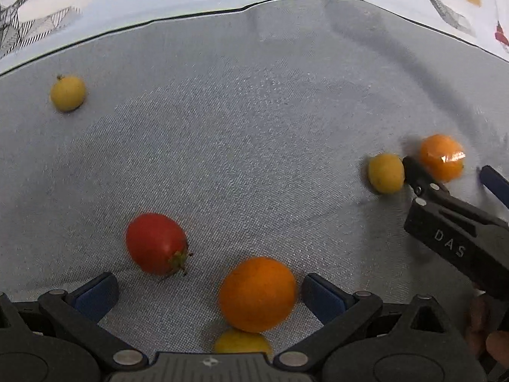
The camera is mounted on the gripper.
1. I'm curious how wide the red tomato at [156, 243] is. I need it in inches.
Around 1.2 inches.
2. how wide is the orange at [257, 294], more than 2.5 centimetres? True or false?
True.
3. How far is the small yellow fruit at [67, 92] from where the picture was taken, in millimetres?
Around 162 millimetres.
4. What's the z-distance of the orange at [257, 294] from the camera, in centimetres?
Around 11.7 centimetres.
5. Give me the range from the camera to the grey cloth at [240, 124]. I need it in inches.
Around 6.7 inches.
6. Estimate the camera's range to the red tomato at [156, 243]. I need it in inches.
Around 5.2 inches.
